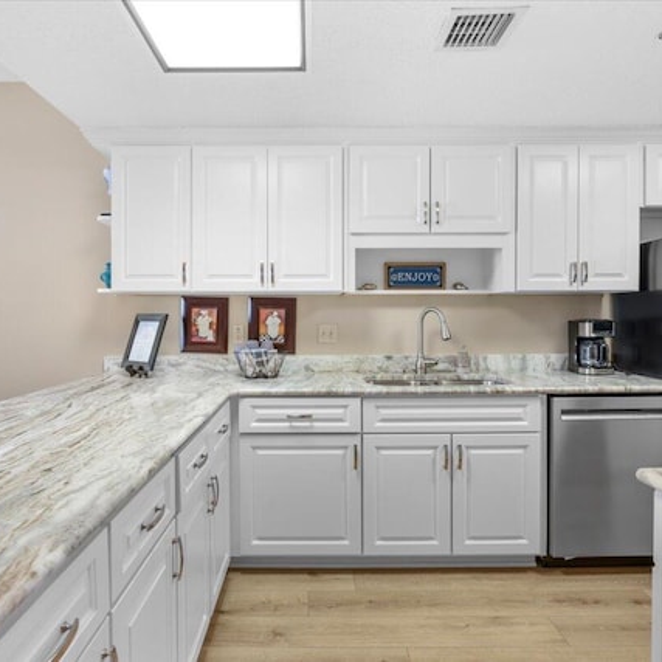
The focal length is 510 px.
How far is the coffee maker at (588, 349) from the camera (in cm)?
290.2
